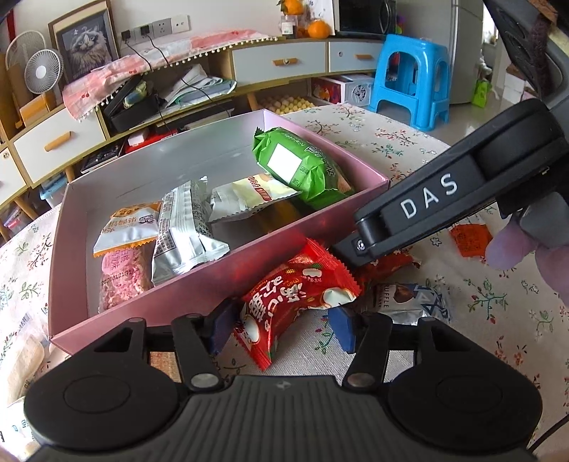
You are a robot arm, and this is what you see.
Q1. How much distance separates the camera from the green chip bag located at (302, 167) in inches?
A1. 7.5 inches

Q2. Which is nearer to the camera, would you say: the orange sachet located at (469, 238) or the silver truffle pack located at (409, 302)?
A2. the silver truffle pack

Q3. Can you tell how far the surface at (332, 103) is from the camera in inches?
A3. 50.0 inches

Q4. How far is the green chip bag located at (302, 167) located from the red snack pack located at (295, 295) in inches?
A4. 3.9 inches

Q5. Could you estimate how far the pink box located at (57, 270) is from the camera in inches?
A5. 5.4 inches

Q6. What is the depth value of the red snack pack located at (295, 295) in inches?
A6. 5.2 inches

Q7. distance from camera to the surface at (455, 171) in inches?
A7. 2.4 inches

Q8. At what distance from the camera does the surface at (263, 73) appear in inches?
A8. 36.6 inches

